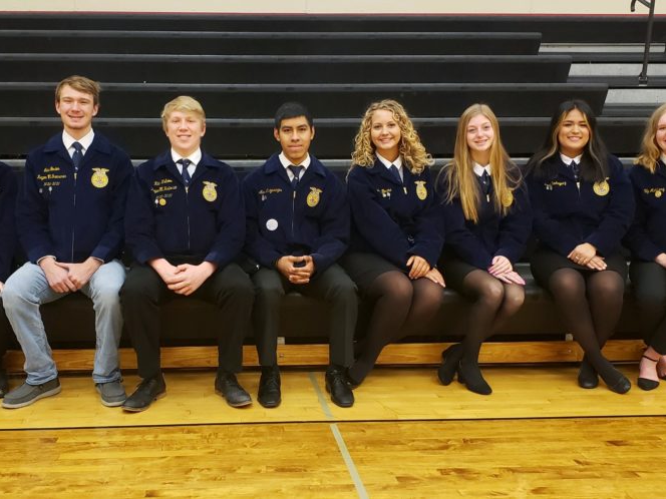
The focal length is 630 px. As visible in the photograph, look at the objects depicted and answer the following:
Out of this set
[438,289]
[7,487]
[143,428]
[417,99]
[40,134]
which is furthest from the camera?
[417,99]

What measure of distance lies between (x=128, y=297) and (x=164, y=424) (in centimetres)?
39

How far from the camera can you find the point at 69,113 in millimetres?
1936

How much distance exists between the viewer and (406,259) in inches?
82.5

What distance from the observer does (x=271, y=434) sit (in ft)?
5.45

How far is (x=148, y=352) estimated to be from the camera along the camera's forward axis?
6.01ft

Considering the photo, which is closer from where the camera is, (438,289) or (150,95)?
(438,289)

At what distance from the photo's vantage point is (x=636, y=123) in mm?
2913

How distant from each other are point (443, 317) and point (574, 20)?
2858mm

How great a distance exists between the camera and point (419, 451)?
1.60 m

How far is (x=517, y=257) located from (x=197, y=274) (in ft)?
3.59

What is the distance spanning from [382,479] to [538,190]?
4.19ft

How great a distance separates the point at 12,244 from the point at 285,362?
0.98m

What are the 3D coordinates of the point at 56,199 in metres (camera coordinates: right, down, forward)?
(-0.88, -0.16, 1.93)

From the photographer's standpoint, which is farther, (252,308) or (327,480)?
(252,308)

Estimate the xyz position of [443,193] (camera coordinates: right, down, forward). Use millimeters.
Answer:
(372, -189, 2186)

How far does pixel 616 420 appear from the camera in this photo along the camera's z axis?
1.86 meters

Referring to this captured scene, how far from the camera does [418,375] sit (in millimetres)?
2165

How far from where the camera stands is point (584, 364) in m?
2.15

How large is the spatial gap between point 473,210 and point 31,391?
153 cm

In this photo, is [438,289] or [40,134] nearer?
[438,289]

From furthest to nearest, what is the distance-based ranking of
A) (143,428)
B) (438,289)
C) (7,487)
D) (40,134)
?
(40,134) > (438,289) > (143,428) > (7,487)

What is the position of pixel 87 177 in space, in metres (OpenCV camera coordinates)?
(-0.79, -0.23, 1.96)
